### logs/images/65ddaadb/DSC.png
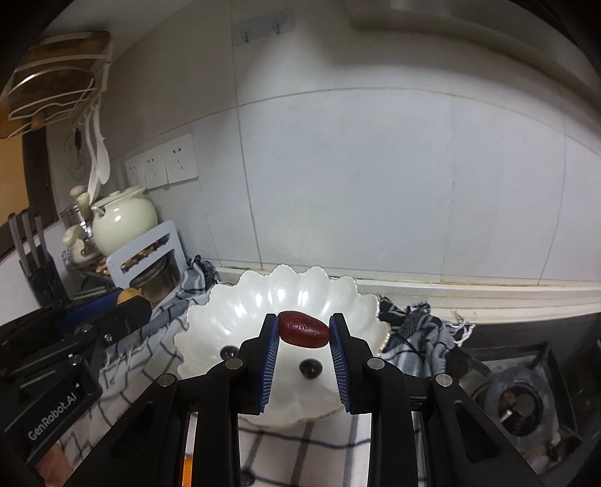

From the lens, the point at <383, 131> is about 279mm away.
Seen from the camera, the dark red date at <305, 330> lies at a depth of 119mm.
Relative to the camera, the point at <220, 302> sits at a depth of 359mm.
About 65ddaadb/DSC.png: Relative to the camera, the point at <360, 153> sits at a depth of 305mm.
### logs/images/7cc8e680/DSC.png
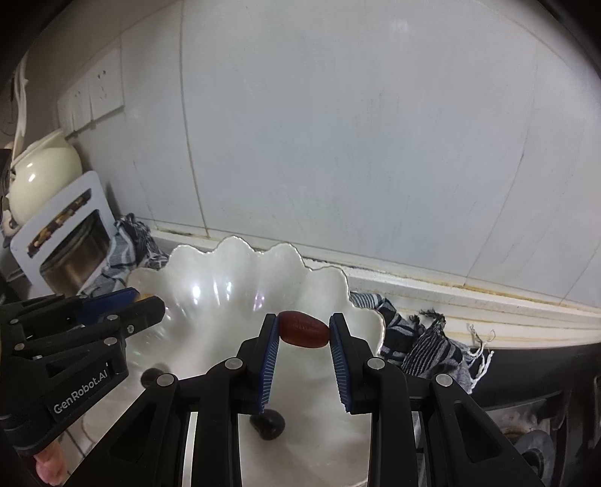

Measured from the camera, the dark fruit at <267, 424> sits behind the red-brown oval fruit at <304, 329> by 30mm.
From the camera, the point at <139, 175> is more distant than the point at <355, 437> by 116mm.
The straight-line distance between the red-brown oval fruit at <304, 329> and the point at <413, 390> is 67mm.
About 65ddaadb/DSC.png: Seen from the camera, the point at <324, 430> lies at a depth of 211mm.
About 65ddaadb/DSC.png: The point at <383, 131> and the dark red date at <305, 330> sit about 293mm from each other.
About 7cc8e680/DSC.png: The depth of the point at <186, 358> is 205mm.
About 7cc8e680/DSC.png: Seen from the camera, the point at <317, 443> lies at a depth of 146mm.
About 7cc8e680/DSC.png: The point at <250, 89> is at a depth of 159mm.
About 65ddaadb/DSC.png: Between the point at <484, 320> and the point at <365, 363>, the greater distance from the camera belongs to the point at <484, 320>.
